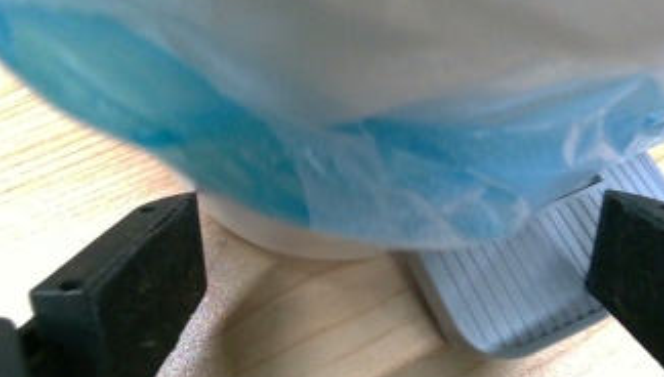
Seen from the camera, the spot at pixel column 394, row 367 lies at a depth of 10.5 centimetres.
Seen from the camera, the spot at pixel column 11, row 259 lies at a depth of 11.4 centimetres.
Seen from the camera, the spot at pixel column 25, row 175 lies at a depth of 12.5 centimetres.
Seen from the camera, the spot at pixel column 171, row 287 lies at a depth of 8.1 centimetres.
Seen from the camera, the spot at pixel column 632, row 185 lies at a depth of 10.4 centimetres.
